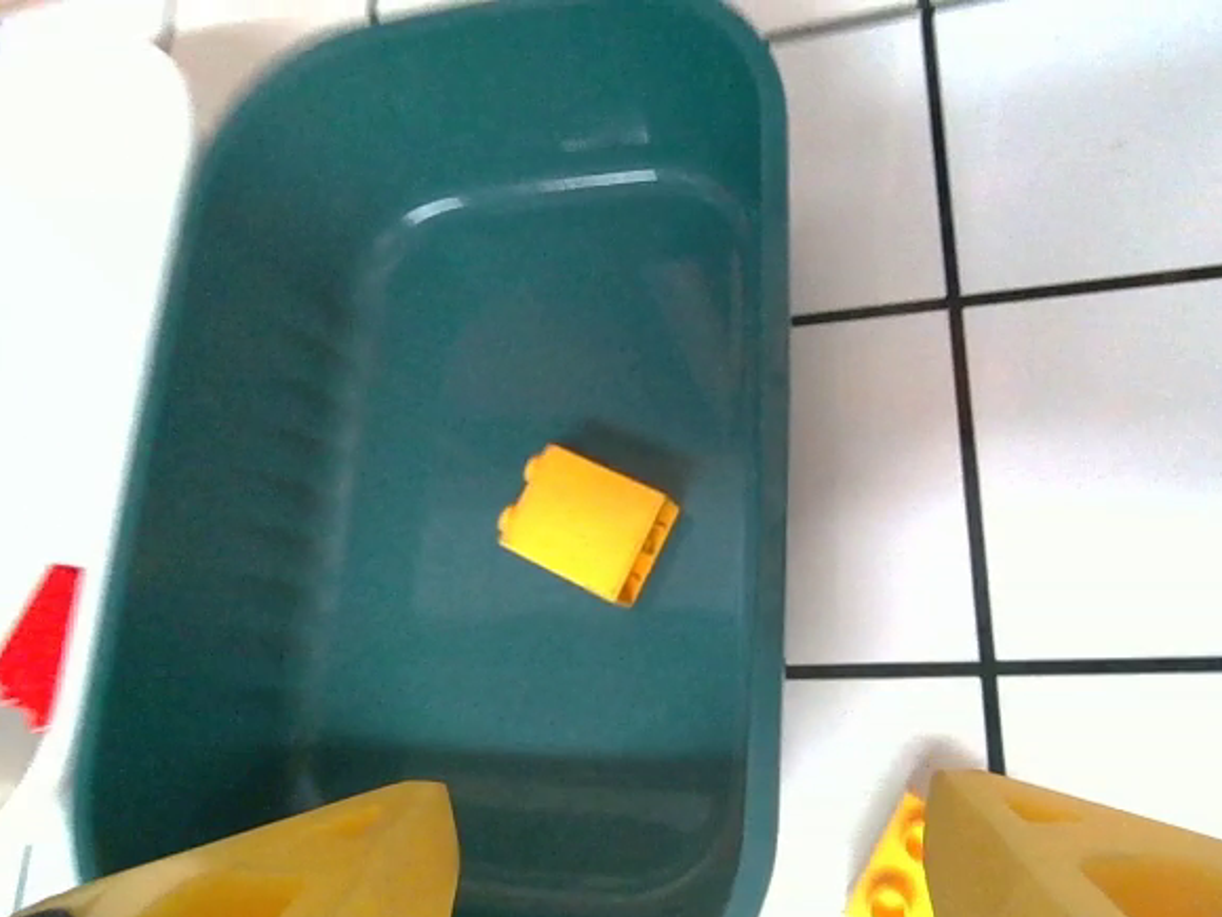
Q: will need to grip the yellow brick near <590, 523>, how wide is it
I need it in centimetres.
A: approximately 4.1 cm
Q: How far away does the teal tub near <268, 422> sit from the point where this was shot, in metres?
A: approximately 0.245 m
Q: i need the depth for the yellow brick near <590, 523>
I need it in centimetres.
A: approximately 22.3 cm
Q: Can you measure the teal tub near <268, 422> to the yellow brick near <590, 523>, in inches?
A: approximately 4.1 in
